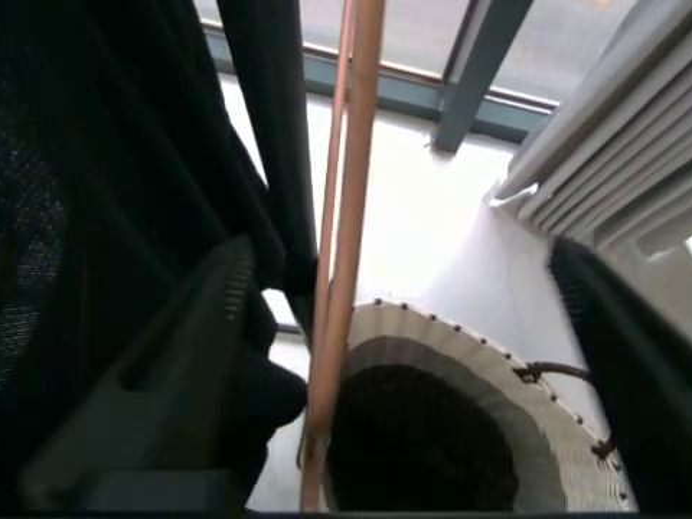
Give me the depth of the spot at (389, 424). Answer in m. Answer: 1.08 m
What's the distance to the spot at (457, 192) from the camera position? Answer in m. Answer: 1.30 m
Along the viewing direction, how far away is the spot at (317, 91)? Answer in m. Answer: 1.34 m
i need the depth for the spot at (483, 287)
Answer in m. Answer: 1.23 m
